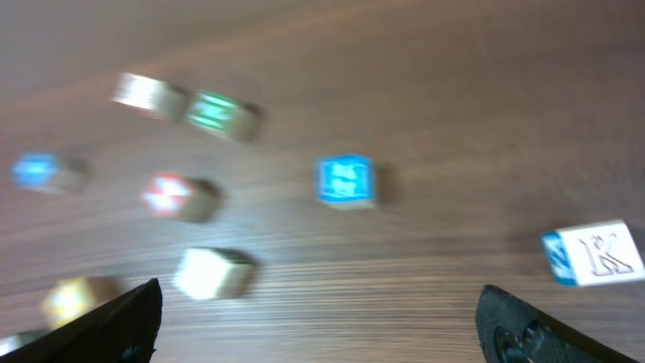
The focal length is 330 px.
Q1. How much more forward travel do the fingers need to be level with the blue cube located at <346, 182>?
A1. 5.1 inches

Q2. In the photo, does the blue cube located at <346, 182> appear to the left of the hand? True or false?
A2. false

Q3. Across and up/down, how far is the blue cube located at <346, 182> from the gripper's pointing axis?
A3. right by 0.7 inches / down by 0.9 inches

